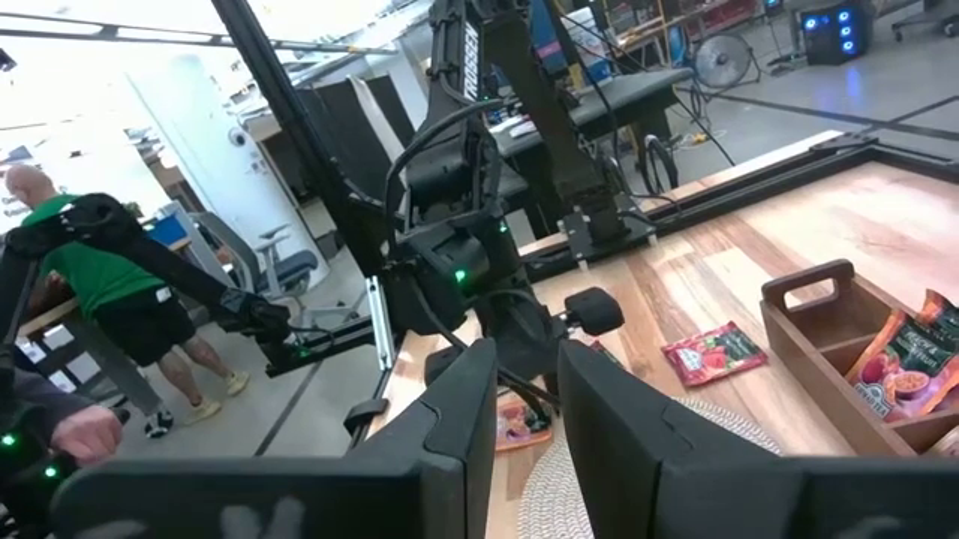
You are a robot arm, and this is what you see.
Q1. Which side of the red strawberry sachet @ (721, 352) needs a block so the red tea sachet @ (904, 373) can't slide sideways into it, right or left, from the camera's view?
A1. Right.

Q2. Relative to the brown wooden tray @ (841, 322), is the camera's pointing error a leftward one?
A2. Yes.

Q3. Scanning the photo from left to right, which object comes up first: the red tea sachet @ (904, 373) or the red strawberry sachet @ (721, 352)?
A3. The red strawberry sachet.

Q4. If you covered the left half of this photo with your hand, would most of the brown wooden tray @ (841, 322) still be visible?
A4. Yes.

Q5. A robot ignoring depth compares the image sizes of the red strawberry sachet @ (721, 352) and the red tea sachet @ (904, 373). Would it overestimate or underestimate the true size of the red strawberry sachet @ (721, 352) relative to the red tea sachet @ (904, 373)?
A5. Underestimate.

